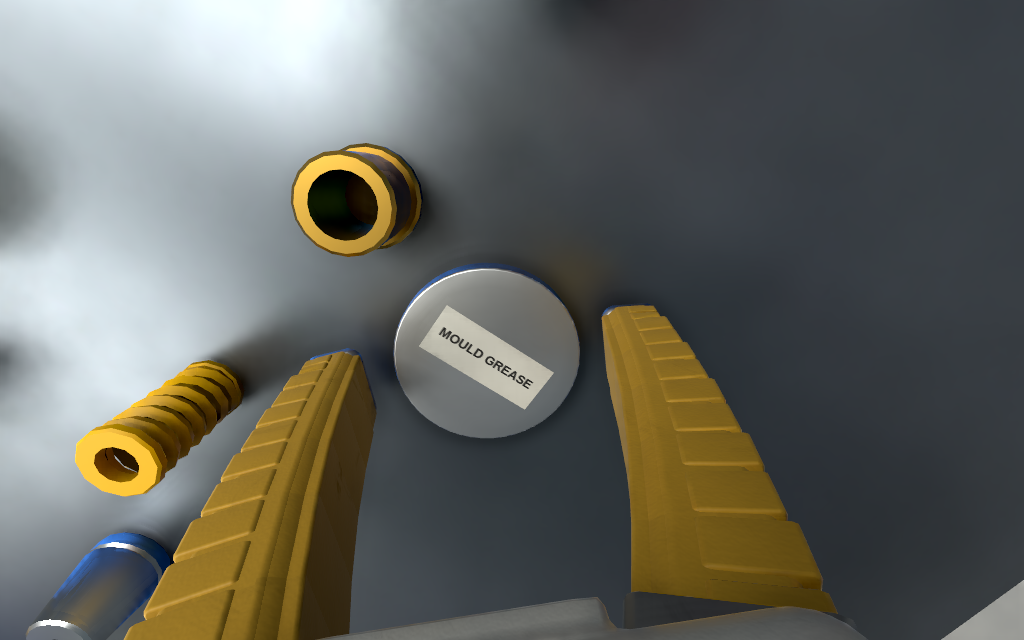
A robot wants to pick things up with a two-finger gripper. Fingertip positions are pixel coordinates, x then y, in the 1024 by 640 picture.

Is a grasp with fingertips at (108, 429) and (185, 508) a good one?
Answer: No

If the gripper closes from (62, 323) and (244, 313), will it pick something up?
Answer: No

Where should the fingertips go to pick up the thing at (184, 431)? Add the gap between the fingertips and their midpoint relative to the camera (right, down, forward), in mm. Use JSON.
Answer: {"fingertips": [[129, 365], [233, 452]], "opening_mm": 46, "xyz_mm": [-120, 33, 163]}

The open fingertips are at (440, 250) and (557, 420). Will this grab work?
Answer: Yes

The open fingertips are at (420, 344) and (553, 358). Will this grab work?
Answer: No

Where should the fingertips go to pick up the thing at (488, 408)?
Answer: [[375, 349], [598, 350]]

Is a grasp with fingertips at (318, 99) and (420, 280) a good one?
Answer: Yes

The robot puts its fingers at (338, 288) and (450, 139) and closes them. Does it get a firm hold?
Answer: Yes

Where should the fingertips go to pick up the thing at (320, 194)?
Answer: [[344, 114], [399, 269]]

